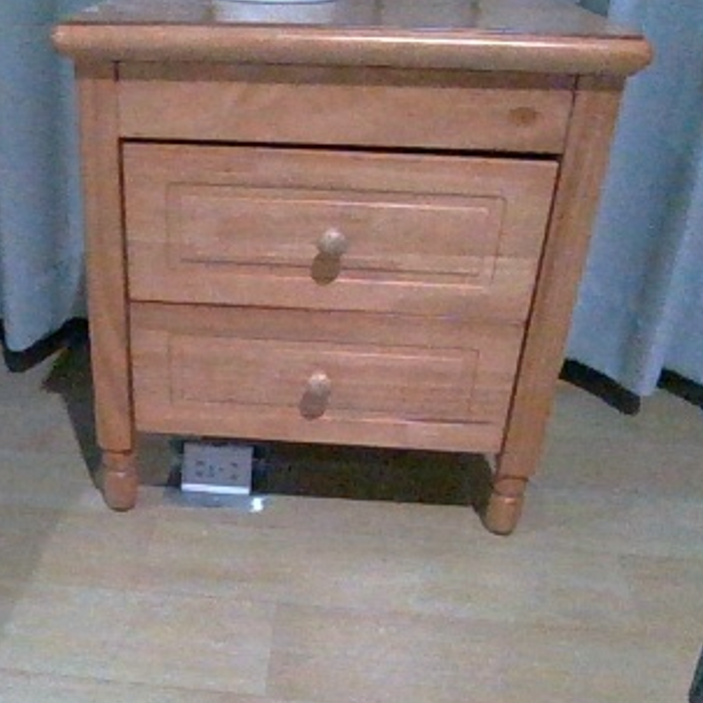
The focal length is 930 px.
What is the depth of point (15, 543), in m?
0.983
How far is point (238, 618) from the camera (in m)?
0.883
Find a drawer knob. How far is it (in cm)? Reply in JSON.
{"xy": [317, 392], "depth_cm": 88.8}
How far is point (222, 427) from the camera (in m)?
0.927
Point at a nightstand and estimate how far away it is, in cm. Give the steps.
Pixel: (343, 194)
Edge pixels: (86, 238), (581, 268)
Span in pixels = √((581 - 86)² + (268 - 238)²) = 496 px
Real span ≈ 43.5 cm
Depth = focal length × real span / span in pixels = 930 × 43.5 / 496 = 81.6 cm
